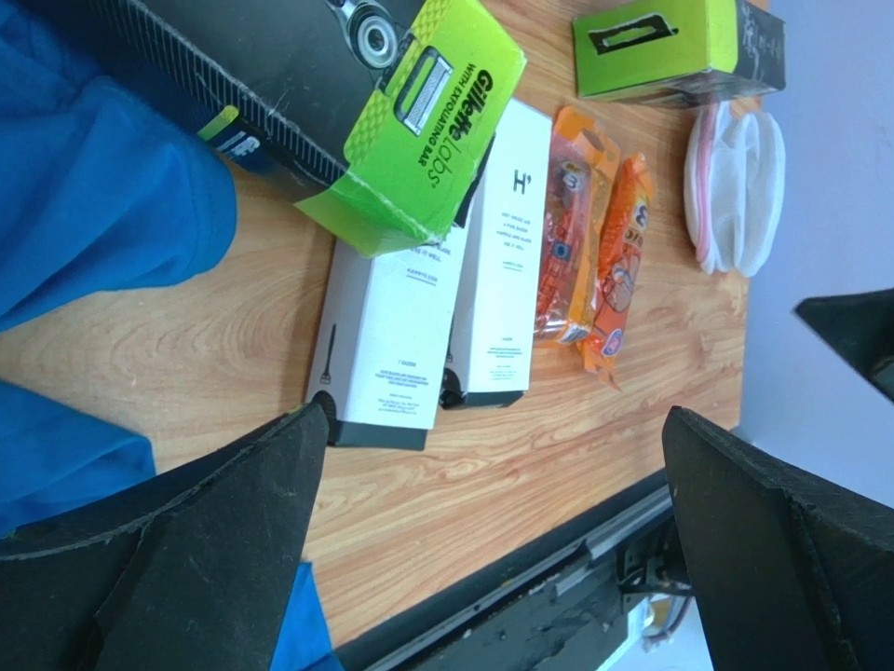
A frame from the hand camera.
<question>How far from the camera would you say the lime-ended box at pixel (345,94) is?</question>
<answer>20.2 centimeters.</answer>
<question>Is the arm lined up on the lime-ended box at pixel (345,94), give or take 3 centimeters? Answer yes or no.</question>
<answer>No.</answer>
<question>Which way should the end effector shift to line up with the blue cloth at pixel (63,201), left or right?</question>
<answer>Left.</answer>
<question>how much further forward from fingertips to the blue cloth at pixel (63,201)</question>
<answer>6.5 centimeters.</answer>
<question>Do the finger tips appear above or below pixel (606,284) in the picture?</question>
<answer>Below.</answer>
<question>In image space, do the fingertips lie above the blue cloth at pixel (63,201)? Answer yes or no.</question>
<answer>No.</answer>
